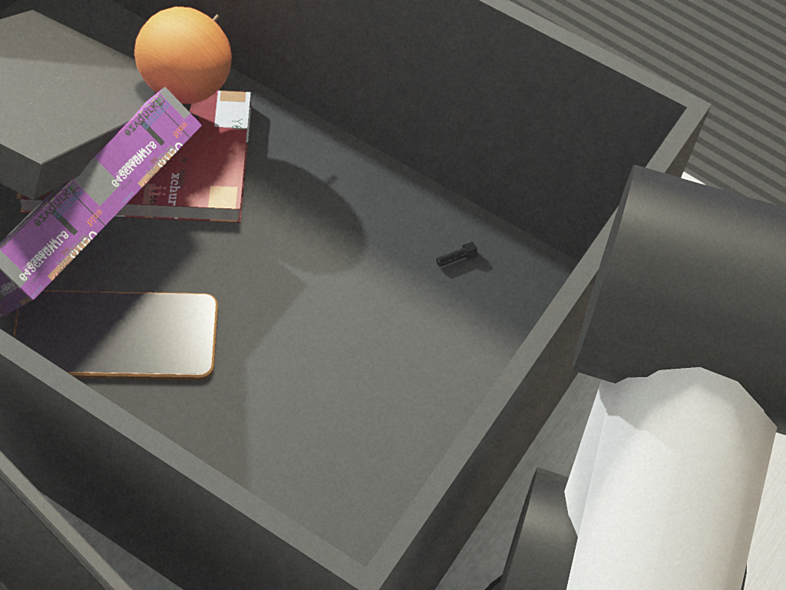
farther object (the box located at (59, 101) | point (267, 94)):
point (267, 94)
depth reading for the bolt located at (457, 255) (cm):
103.6
line length point (781, 444) to the bolt located at (457, 255) (cm):
28.2
Distance (the box located at (59, 101), point (718, 124)) (cm):
138.3
nearer of point (728, 180) and the phone located at (122, 333):
phone located at (122, 333)
